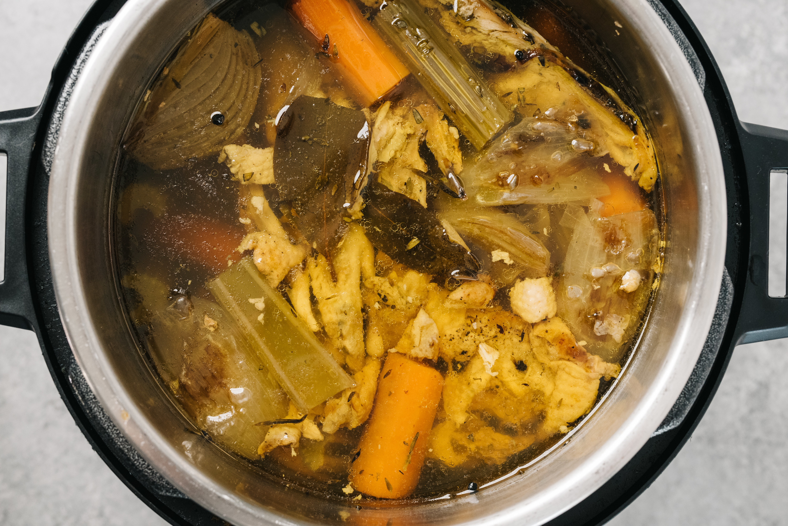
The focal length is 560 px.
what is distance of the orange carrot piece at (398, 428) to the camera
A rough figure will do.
0.23 m
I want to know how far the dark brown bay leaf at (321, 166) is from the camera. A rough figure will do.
0.22 m
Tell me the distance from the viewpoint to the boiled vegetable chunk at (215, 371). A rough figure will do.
0.23 m
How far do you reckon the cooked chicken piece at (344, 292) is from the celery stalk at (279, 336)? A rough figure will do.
0.03 m
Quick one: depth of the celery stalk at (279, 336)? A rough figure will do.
0.23 m
